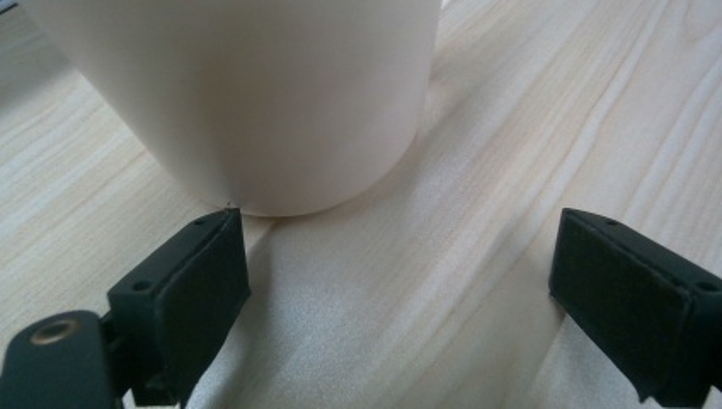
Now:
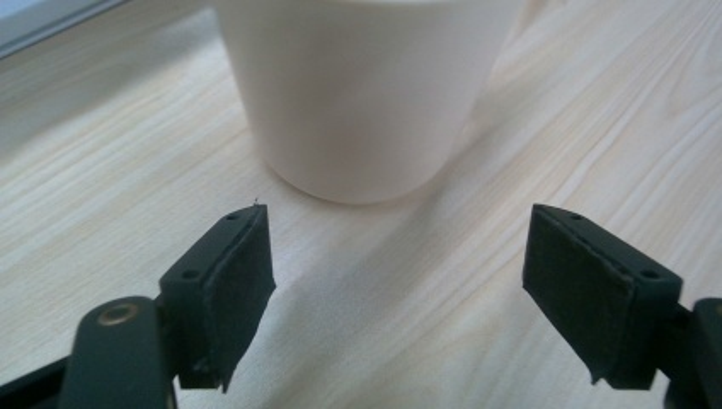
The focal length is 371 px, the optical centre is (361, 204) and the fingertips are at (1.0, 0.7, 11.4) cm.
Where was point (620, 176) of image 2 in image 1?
[643, 126]
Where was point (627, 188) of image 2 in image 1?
[655, 139]
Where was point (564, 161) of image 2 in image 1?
[567, 118]
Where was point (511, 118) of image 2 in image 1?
[492, 76]
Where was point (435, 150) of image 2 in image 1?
[395, 132]
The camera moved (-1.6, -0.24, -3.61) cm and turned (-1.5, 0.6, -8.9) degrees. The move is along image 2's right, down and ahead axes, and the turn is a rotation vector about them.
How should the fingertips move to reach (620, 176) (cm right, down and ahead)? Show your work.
In image 1: (643, 126)
Lens distortion: small
Without the rotation = (643, 126) rotated by (1.5, -0.6, 8.9) degrees = (647, 161)
Disparity in x = 647 − 620 = 27 px
Pixels from centre = 647 − 361 = 286 px
Depth = (focal length × move right − pixels from centre × move ahead) ÷ disparity = (371 × (-1.6) − 286 × (-3.61)) ÷ 27 = (-593.6 − (-1032.46)) ÷ 27 = 438.86 ÷ 27 = 16.3 cm
Right of the camera ≈ 11.5 cm
Down from the camera ≈ -1.2 cm
From the fingertips = (right, down, depth) − fingertips = (11.5, -1.2, 16.3) − (1.0, 0.7, 11.4) = (10.5, -1.9, 4.9) cm
Would closing now pinch that exact spot? no
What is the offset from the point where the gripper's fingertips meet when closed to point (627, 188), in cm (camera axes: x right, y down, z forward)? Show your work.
In image 1: (655, 139)
Lens distortion: small
Without the rotation = (655, 139) rotated by (1.5, -0.6, 8.9) degrees = (657, 175)
Disparity in x = 657 − 627 = 30 px
Pixels from centre = 657 − 361 = 296 px
Depth = (focal length × move right − pixels from centre × move ahead) ÷ disparity = (371 × (-1.6) − 296 × (-3.61)) ÷ 30 = (-593.6 − (-1068.56)) ÷ 30 = 474.96 ÷ 30 = 15.8 cm
Right of the camera = (x − centre x) × depth ÷ focal length = (627 − 361) × 15.8 ÷ 371 = 11.3 cm
Down from the camera = (y − centre y) × depth ÷ focal length = (188 − 204) × 15.8 ÷ 371 = -0.7 cm
From the fingertips = (right, down, depth) − fingertips = (11.3, -0.7, 15.8) − (1.0, 0.7, 11.4) = (10.3, -1.4, 4.4) cm
Would closing now pinch that exact spot? no
